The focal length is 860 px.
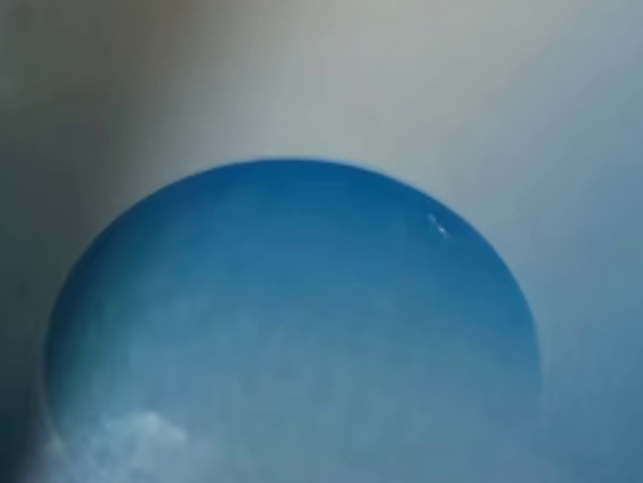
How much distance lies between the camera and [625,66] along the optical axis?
0.206ft

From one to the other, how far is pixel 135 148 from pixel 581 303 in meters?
0.038

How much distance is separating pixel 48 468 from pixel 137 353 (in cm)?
1.5

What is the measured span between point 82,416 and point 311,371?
20 mm

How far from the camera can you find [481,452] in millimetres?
75

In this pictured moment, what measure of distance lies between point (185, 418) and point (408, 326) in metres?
0.021

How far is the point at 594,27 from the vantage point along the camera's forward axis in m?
0.061

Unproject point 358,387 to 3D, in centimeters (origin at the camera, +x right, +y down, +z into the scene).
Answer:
(0.3, 1.3, 7.3)

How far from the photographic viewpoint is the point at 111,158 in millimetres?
65

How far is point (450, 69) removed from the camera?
2.47 inches

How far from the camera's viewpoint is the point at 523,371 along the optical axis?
0.237ft

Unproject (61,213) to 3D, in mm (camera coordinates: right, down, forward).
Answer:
(-21, -2, 67)

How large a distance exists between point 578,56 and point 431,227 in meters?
0.016

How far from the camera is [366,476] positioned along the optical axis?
0.076 meters

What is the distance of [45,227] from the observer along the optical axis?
0.221 ft

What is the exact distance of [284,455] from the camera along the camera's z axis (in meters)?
0.075

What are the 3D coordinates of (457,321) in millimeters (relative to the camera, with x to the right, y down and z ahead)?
(11, 7, 71)

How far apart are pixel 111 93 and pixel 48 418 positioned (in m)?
0.030
